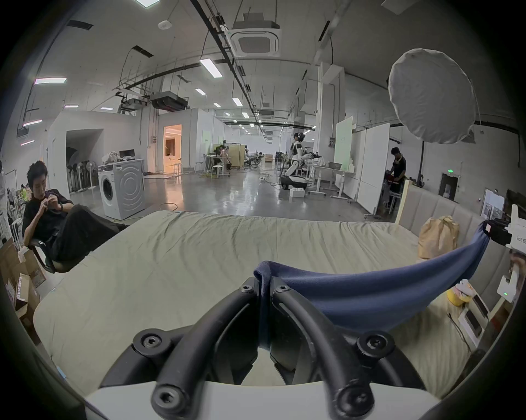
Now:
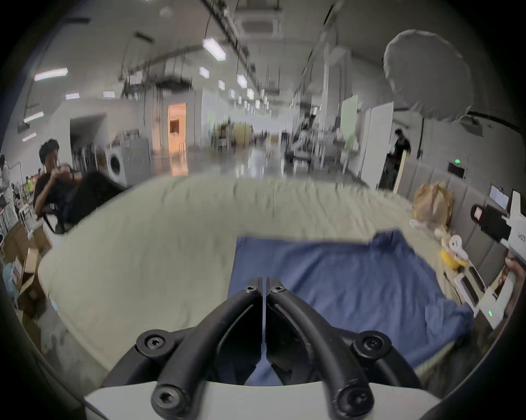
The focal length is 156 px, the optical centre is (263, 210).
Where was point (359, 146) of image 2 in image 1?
[355, 168]
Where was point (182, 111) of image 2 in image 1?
[177, 130]
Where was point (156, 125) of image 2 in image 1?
[151, 145]
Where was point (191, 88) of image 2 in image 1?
[187, 107]
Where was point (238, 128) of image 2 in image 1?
[233, 150]
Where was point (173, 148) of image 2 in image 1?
[168, 169]
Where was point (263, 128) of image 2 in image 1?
[257, 149]
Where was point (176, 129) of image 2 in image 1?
[172, 149]
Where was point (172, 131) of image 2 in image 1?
[167, 151]
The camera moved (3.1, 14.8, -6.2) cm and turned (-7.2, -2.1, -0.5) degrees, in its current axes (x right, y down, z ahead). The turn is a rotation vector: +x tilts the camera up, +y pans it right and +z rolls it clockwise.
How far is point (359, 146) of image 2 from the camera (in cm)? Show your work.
Same point in image 1: (355, 168)
Lens distortion: too large to triangulate
Depth ≈ 319.1 cm
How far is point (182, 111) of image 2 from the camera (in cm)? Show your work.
Same point in image 1: (177, 130)
Lens distortion: too large to triangulate
Depth ≈ 543.7 cm
